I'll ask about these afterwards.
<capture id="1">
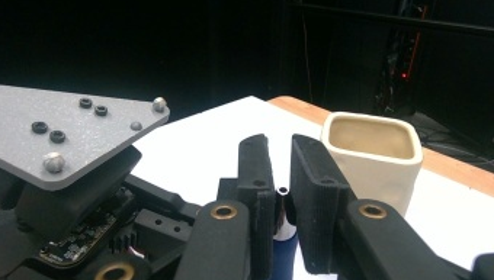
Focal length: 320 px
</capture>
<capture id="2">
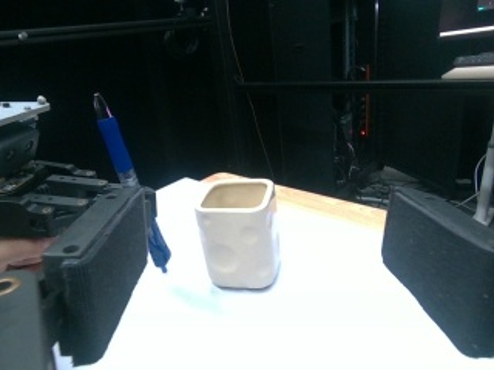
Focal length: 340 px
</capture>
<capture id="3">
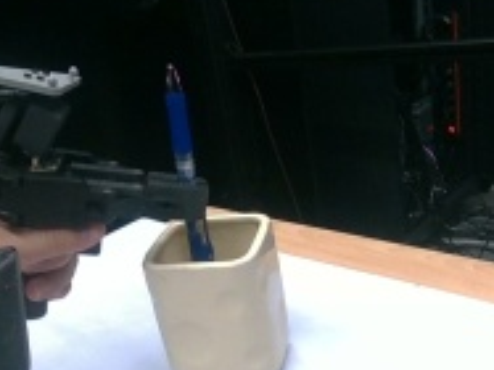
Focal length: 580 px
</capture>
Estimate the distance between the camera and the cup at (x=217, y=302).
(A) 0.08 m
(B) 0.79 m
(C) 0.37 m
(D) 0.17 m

C

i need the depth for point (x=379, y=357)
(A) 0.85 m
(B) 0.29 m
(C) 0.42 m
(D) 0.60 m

C

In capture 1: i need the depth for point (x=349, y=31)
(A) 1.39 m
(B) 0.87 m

A

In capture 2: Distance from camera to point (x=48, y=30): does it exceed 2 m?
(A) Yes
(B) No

B

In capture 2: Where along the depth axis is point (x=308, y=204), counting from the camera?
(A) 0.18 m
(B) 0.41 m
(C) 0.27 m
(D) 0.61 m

D

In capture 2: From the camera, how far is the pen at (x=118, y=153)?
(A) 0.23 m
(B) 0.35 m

A

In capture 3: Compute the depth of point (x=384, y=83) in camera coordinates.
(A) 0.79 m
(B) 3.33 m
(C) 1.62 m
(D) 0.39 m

C

